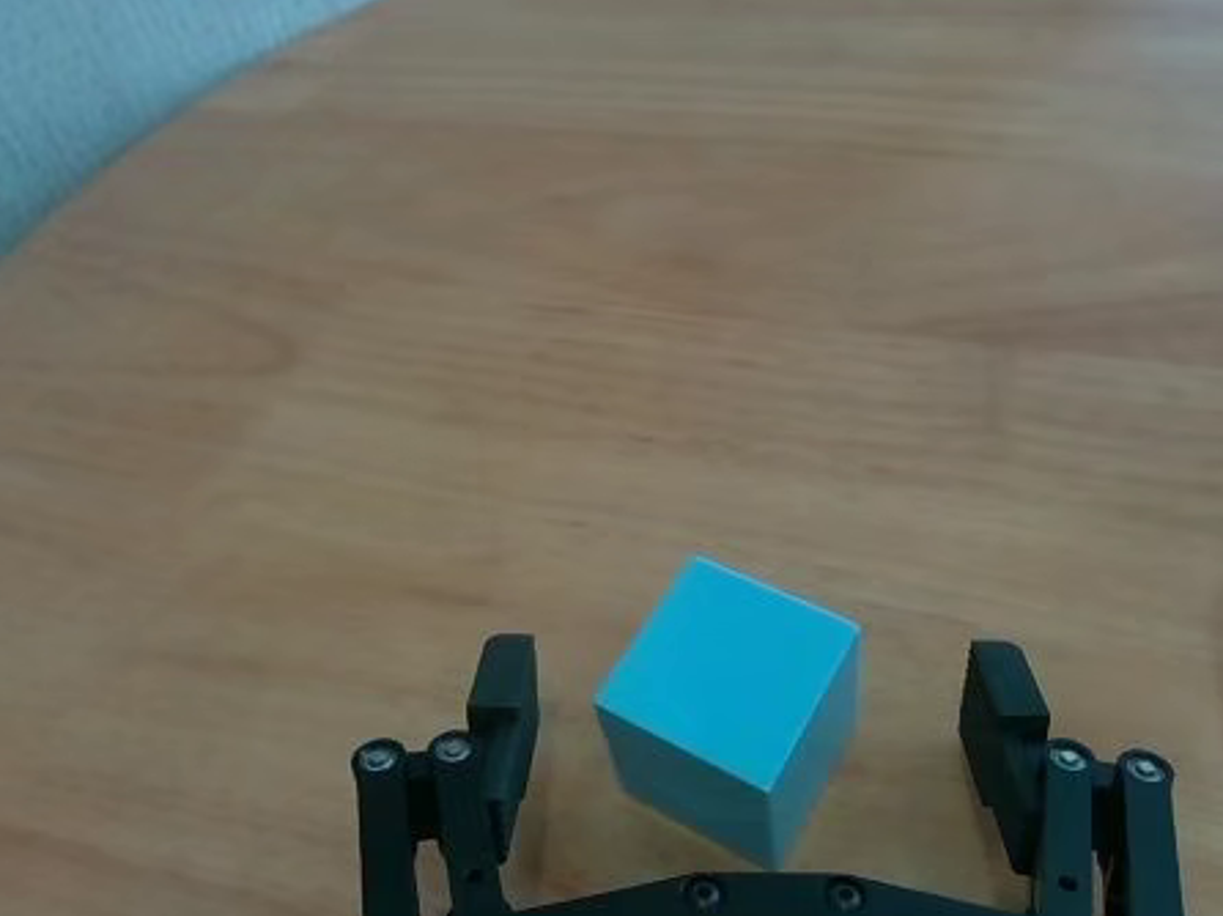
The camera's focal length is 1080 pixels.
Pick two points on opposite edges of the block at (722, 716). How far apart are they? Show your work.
Physical size ≈ 4.1 cm
Endpoints: (670, 818), (785, 594)
Apparent size = √((785 - 670)² + (818 - 594)²) = 252 px
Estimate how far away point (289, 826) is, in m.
0.181
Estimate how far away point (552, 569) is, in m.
0.215
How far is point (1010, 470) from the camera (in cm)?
22.2
